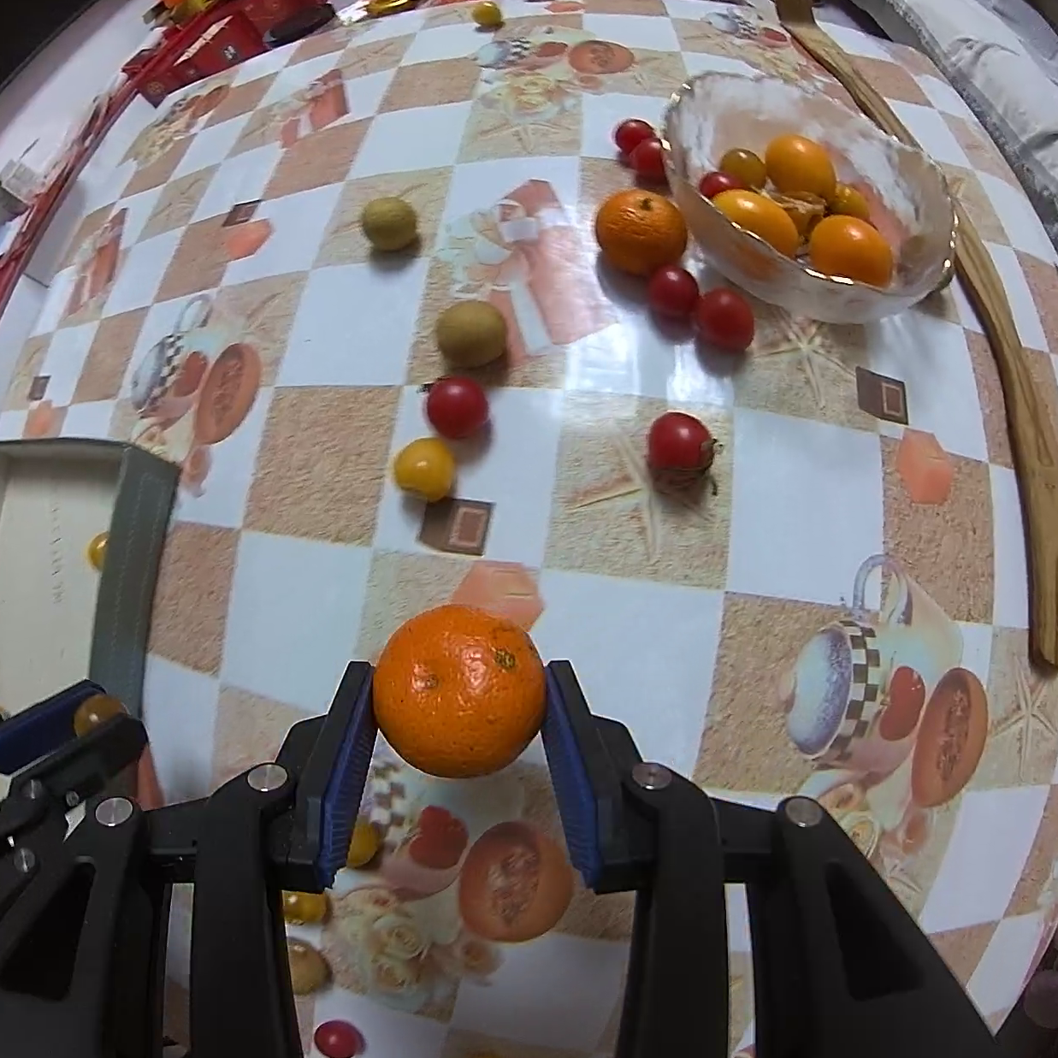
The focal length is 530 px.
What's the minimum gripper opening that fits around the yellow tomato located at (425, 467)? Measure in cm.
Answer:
2 cm
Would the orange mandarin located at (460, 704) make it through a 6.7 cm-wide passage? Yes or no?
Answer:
Yes
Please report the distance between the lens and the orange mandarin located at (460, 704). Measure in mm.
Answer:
93 mm
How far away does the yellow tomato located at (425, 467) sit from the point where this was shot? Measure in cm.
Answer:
18 cm
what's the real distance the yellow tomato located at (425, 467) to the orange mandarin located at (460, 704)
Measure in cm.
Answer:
10 cm
